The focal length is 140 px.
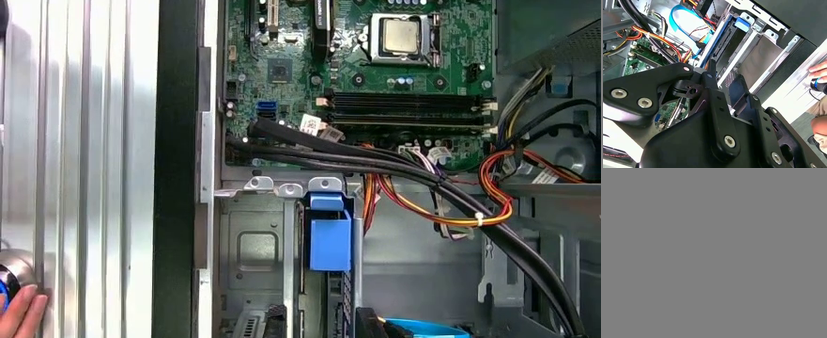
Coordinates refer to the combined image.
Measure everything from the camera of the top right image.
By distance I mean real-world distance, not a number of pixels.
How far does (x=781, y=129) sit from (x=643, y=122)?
3.87 inches

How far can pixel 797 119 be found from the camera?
1.606m

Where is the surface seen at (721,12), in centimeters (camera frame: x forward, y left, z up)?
(28.4, -1.4, 14.6)

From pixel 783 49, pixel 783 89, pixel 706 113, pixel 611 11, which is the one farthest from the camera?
pixel 783 89

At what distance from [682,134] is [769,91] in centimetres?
14.7

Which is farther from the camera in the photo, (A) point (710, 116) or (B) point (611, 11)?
(B) point (611, 11)

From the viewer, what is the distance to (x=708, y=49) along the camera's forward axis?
18.3cm

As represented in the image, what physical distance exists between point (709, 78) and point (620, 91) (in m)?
0.064

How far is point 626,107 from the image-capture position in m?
0.060

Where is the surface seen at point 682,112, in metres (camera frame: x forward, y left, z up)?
(0.412, 0.095, -0.086)

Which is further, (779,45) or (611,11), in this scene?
(611,11)

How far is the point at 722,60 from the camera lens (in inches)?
7.31

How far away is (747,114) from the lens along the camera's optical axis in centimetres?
10.8

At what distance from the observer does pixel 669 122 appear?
351 millimetres

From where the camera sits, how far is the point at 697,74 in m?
0.120

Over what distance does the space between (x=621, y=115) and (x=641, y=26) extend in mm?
201

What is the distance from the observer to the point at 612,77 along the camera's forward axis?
329 millimetres

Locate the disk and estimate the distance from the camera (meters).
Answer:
(723, 42), 0.173 meters
